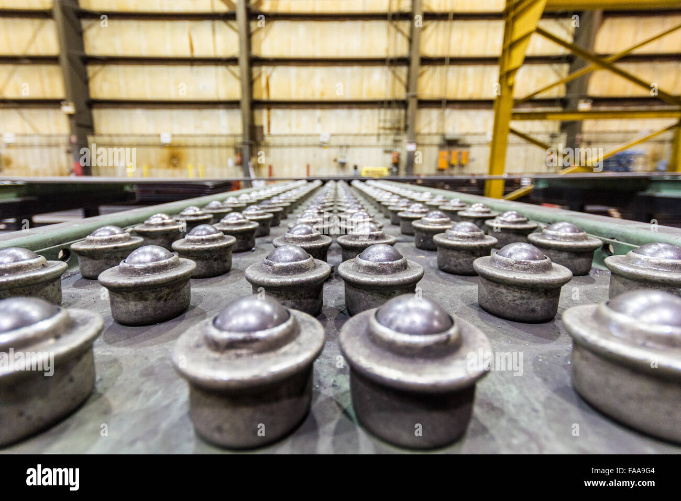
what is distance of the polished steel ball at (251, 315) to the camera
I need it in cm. 12.5 centimeters
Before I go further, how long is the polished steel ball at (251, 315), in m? 0.024 meters
